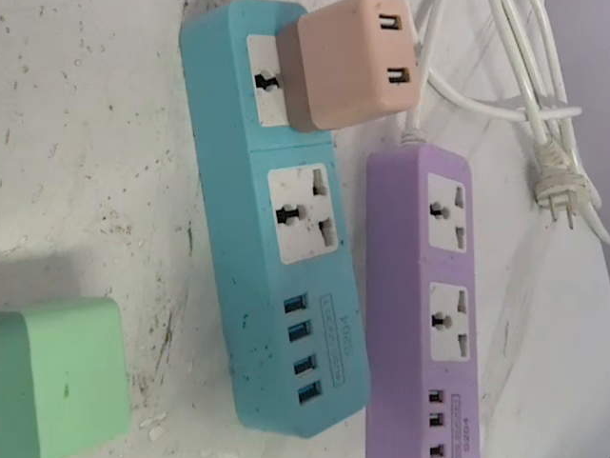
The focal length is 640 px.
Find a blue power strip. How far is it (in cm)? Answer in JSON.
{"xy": [261, 303], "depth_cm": 24.3}
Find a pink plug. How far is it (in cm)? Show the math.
Position in the image: (351, 61)
Edge pixels: (283, 74), (415, 47)
Size in the image = sqrt((415 - 283)^2 + (74 - 47)^2) = 135 px
True size ≈ 5.0 cm
Depth = focal length * true size / size in the image = 640 * 5.0 / 135 = 23.7 cm
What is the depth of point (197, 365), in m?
0.251
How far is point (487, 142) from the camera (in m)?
0.422
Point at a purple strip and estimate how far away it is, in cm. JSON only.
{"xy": [419, 303], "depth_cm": 29.9}
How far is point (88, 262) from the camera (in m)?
0.227
